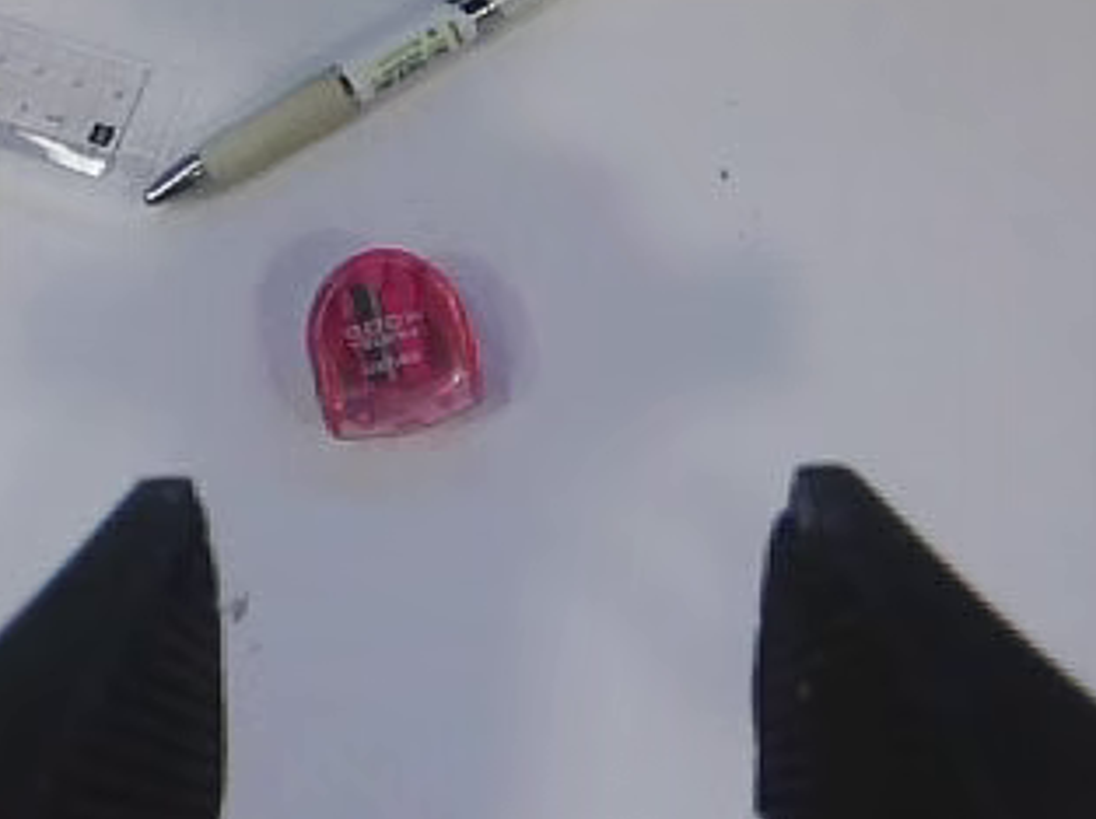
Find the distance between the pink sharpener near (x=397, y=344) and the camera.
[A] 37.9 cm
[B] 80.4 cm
A

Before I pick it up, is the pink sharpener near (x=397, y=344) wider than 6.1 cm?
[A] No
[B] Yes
A

